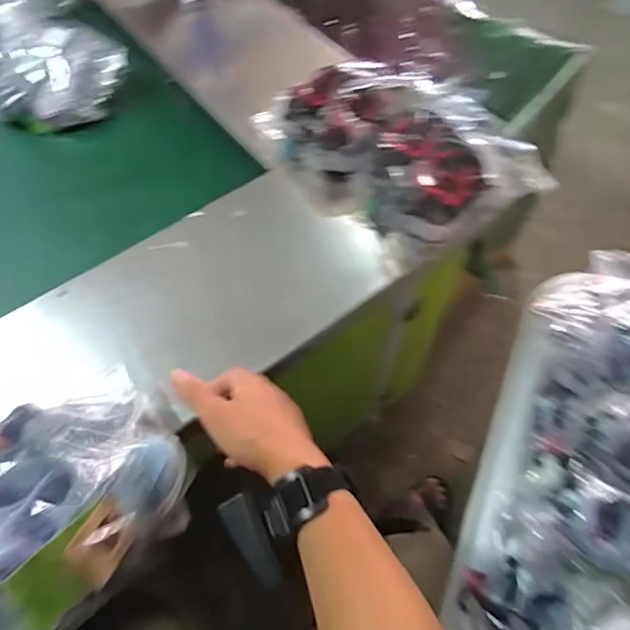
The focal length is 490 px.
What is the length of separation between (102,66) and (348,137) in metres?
0.422

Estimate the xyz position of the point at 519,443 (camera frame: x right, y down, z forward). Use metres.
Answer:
(0.227, 0.142, 0.542)

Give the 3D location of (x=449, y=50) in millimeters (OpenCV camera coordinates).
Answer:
(309, -608, 1128)

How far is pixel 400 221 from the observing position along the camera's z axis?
0.589 m

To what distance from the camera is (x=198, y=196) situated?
0.720m

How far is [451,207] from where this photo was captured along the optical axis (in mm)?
571

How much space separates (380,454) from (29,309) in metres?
0.860

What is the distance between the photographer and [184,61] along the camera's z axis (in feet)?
3.422

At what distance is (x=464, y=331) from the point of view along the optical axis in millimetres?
1334

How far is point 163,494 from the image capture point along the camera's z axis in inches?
15.72

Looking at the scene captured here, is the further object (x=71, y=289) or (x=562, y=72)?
(x=562, y=72)

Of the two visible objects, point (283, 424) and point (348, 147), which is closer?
point (283, 424)

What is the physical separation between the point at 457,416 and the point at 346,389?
409mm

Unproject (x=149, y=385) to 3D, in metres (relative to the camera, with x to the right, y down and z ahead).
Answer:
(-0.175, 0.075, 0.521)

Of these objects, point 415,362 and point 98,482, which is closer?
point 98,482

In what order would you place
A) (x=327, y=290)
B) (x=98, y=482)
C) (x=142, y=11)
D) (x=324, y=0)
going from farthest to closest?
(x=324, y=0)
(x=142, y=11)
(x=327, y=290)
(x=98, y=482)

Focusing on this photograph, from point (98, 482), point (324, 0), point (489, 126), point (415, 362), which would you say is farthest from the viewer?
point (324, 0)

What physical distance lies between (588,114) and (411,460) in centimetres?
154.7

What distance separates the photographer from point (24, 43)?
0.747m

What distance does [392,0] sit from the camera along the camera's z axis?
1160 millimetres

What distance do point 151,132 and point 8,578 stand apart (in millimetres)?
643

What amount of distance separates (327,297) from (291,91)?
310mm

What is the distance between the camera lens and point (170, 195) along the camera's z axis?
73.7 cm
